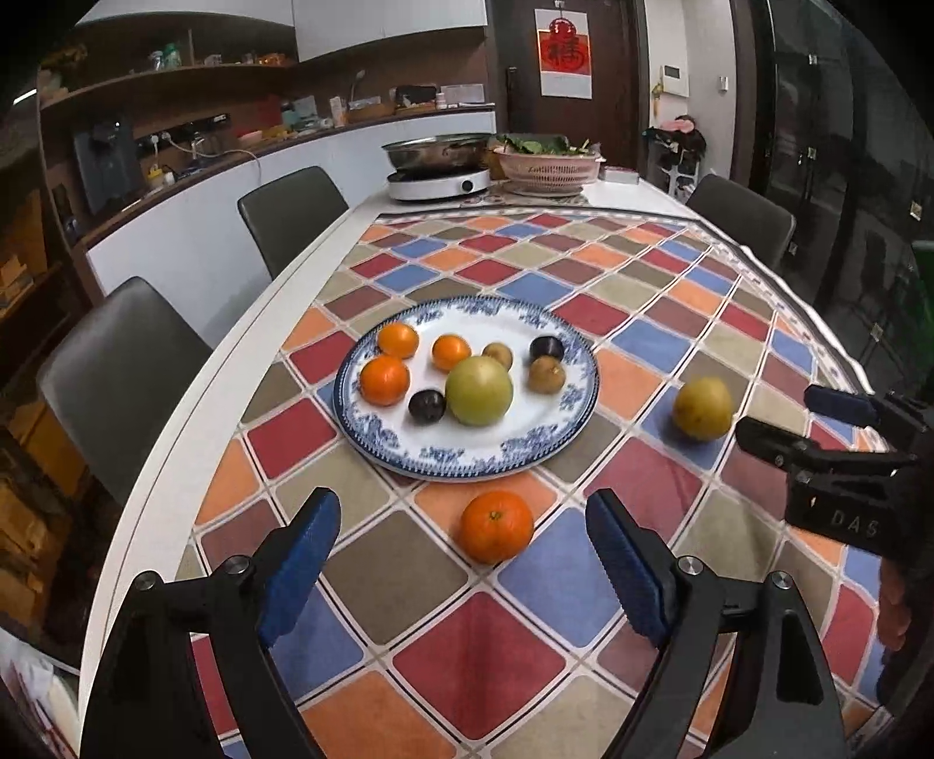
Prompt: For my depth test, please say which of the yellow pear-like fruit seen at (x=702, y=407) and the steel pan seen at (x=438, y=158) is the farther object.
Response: The steel pan.

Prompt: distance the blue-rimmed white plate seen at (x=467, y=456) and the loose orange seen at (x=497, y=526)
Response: 6.6cm.

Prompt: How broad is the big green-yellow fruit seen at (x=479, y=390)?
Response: 4.7cm.

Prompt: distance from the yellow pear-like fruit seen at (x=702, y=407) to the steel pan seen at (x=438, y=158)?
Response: 72.5cm.

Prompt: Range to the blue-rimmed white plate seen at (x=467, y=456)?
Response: 23.5cm.

